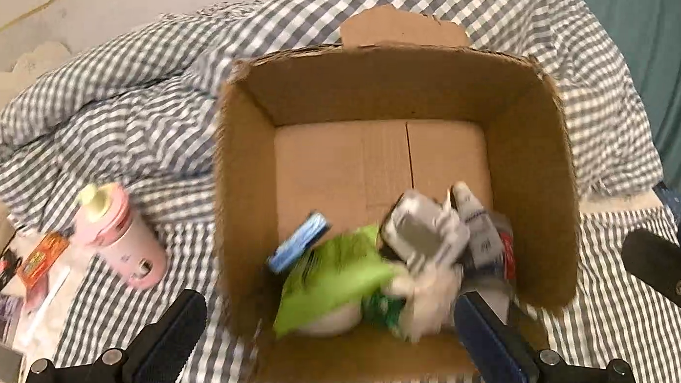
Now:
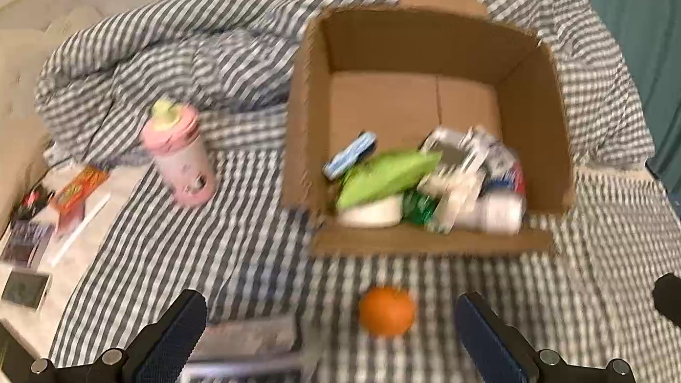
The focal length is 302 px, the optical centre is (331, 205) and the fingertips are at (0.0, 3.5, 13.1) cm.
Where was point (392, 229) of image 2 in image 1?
[348, 338]
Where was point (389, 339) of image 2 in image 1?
out of view
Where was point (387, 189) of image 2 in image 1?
[333, 306]
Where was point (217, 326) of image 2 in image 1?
out of view
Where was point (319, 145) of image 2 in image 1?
[257, 236]
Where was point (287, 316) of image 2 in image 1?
out of view
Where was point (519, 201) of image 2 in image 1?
[508, 294]
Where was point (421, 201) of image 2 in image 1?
[383, 302]
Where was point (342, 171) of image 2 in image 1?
[288, 266]
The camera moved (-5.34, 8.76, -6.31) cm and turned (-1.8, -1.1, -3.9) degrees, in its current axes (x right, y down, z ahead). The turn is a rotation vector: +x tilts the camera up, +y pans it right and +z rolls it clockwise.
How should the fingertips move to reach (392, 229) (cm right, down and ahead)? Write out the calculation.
Match in image 1: (348, 338)
Lens distortion: too large to triangulate
Estimated depth: about 32.0 cm
Right of the camera = (x - centre x) * depth / focal length = (392 - 331) * 32.0 / 302 = 6.5 cm
Down from the camera = (y - centre y) * depth / focal length = (229 - 205) * 32.0 / 302 = 2.5 cm
From the fingertips = (right, down, depth) - fingertips = (6.5, 2.5, 32.0) - (0.0, 3.5, 13.1) = (6.5, -1.0, 18.9) cm
If I closed now, would that point be between the fingertips? no
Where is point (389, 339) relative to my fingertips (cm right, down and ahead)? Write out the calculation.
Match in image 1: out of view, so can't triangulate
Estimated depth: about 27.8 cm
Right of the camera: about 5.8 cm
Down from the camera: about 13.5 cm
From the fingertips = (right, down, depth) - fingertips = (5.8, 13.5, 27.8) - (0.0, 3.5, 13.1) = (5.8, 10.0, 14.7) cm
If I closed now, would that point be between the fingertips? no
